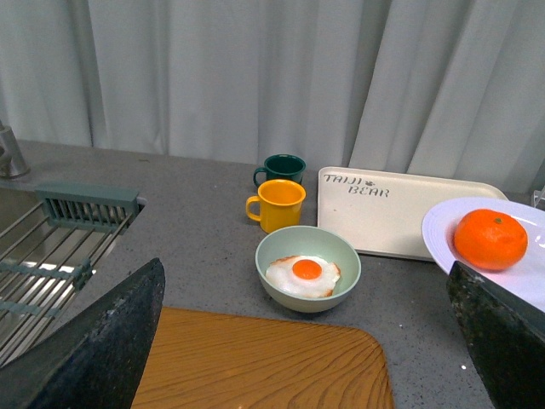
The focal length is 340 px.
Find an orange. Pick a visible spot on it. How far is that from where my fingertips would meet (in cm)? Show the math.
Where the fingertips would meet: at (306, 271), depth ≈ 10.2 cm
Orange: at (490, 239), depth ≈ 39.6 cm
Ahead = object depth − fingertip depth = 39.6 − 10.2 = 29.4 cm
Right of the fingertips ≈ 24.7 cm
Down from the fingertips ≈ 1.6 cm
Straight-line distance = √(ahead² + right² + down²) = √(29.4² + 24.7² + 1.6²) = 38.4 cm
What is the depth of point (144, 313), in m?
0.09
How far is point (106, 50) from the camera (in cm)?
66.0
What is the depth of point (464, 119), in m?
0.65
